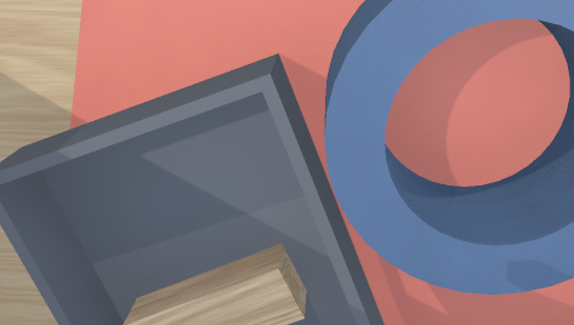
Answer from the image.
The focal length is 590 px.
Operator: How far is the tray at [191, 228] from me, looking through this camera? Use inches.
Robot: Roughly 10 inches from the viewpoint.
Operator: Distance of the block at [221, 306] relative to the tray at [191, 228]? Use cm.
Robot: Around 4 centimeters, point to point.
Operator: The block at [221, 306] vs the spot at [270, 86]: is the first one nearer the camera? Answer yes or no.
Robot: No.
